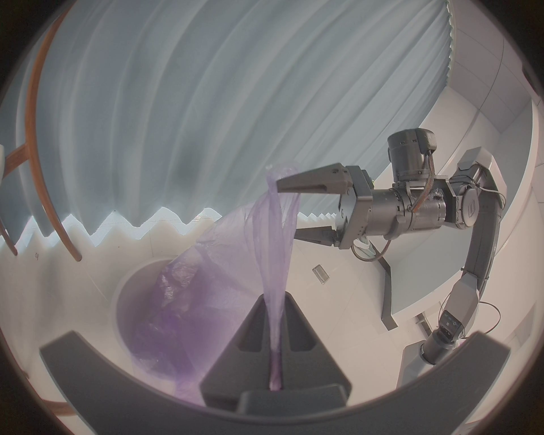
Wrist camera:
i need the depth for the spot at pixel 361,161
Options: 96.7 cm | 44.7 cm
96.7 cm
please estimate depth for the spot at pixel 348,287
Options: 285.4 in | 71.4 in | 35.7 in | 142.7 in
35.7 in
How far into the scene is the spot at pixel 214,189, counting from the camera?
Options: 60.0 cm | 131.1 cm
60.0 cm
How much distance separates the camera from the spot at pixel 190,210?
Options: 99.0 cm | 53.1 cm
53.1 cm
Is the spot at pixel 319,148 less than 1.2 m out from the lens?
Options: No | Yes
Yes
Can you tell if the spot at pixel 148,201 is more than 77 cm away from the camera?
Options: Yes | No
No
